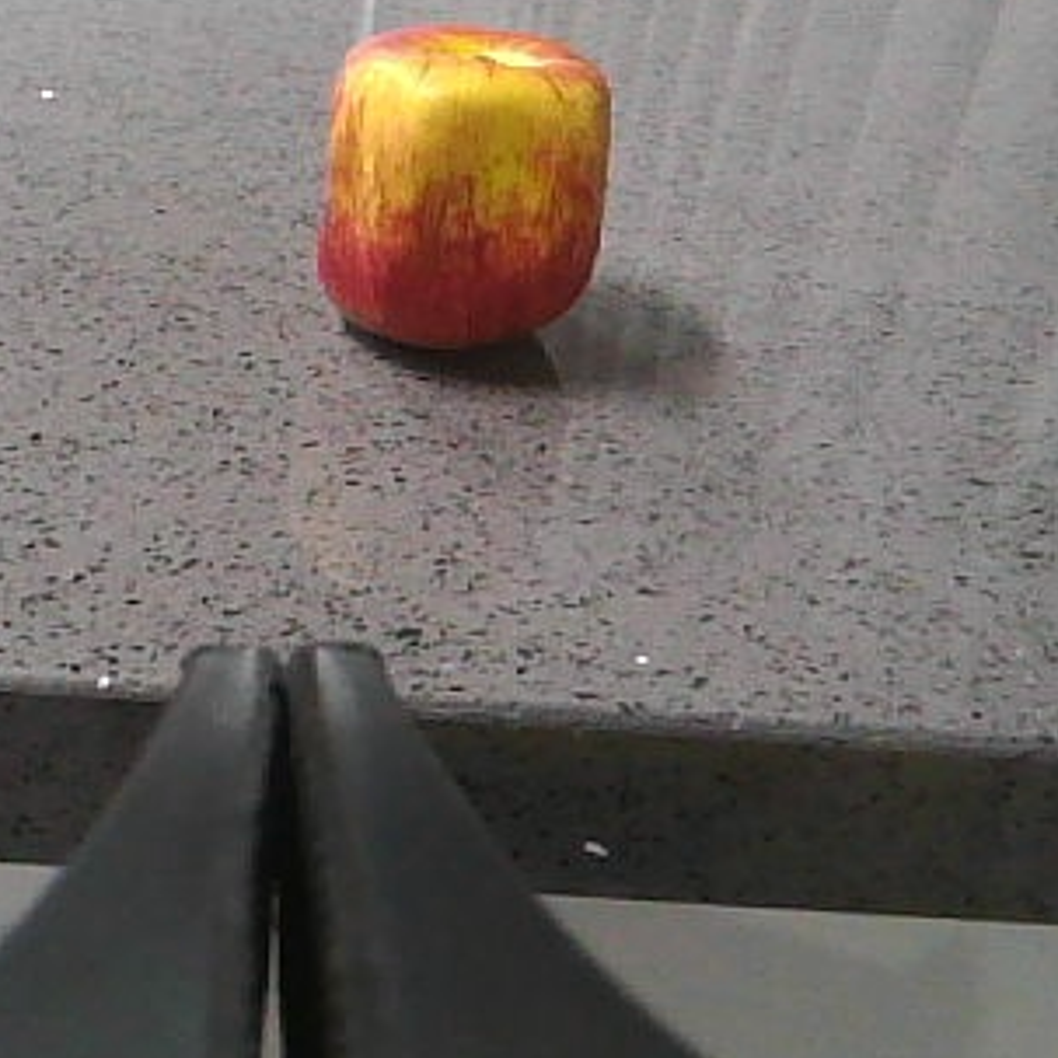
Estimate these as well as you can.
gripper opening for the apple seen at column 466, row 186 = 0.060 metres.
